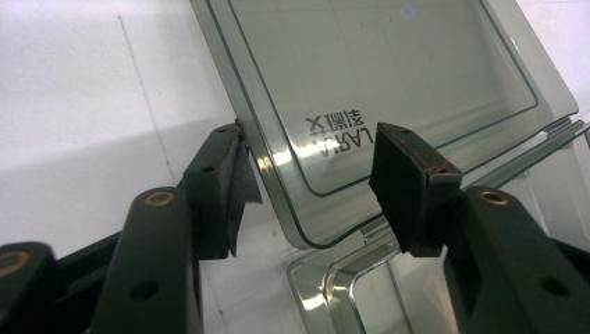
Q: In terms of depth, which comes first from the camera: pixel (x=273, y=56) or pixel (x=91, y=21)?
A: pixel (x=91, y=21)
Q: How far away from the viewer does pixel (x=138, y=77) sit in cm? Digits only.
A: 9.9
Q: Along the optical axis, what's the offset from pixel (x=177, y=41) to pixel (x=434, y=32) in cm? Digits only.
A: 7.5
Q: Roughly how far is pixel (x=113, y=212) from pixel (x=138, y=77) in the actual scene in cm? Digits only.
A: 4.4
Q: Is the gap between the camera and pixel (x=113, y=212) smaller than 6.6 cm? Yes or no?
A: No
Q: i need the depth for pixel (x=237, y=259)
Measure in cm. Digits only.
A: 10.4
